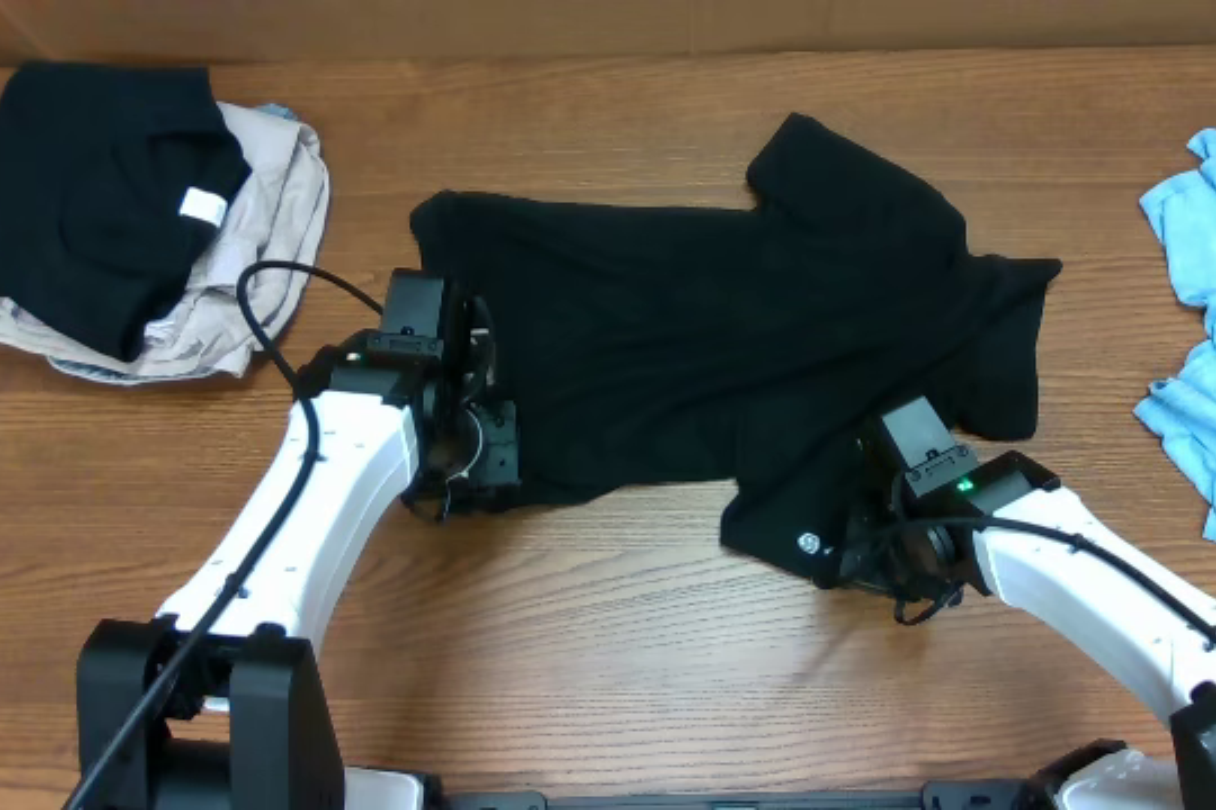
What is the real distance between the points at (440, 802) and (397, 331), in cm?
32.0
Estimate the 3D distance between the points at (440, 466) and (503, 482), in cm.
6.2
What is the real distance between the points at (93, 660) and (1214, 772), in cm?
46.5
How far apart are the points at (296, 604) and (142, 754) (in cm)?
8.2
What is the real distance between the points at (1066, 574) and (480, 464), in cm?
41.9
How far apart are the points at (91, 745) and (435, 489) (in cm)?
35.6
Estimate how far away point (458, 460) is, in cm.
72.1
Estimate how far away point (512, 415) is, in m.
0.77
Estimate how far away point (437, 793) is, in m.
0.71
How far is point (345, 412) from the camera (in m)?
0.56
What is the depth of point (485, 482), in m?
0.76
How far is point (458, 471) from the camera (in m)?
0.74
